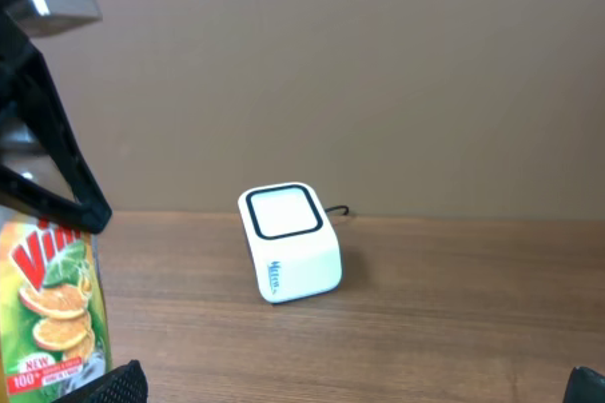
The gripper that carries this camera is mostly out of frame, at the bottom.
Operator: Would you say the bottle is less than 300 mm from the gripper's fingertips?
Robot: Yes.
